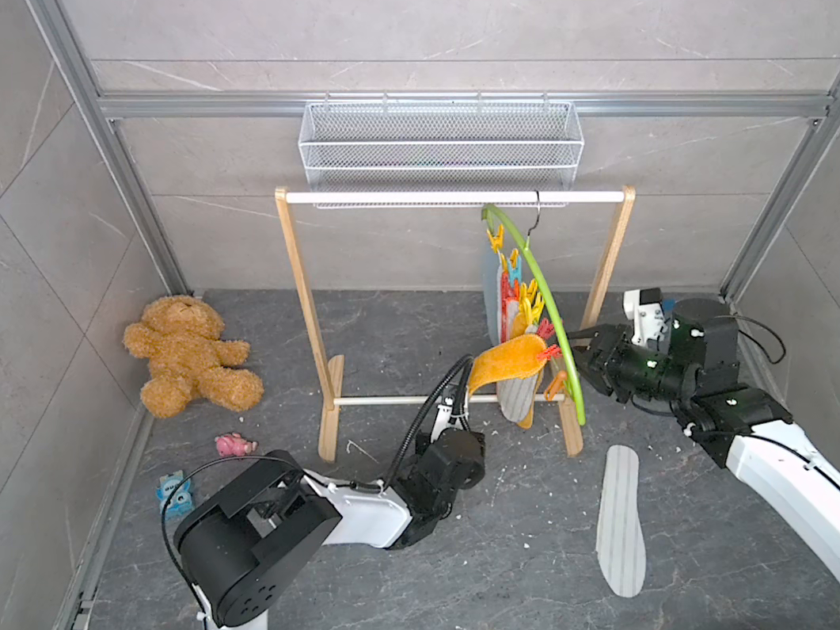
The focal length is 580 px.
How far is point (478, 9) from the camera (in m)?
0.835
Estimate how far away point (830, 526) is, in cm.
47.6
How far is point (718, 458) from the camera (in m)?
0.591
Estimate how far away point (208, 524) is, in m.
0.500
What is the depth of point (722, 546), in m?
0.893
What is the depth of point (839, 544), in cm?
46.7
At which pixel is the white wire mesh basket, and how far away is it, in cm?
(349, 140), 93.8 cm
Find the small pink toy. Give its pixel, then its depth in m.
(232, 444), 0.965 m
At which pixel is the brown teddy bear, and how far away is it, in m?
(183, 344), 1.035 m
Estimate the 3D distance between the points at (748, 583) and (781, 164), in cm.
72.2
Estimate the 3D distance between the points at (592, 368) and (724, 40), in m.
0.576
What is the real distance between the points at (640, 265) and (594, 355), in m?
0.581
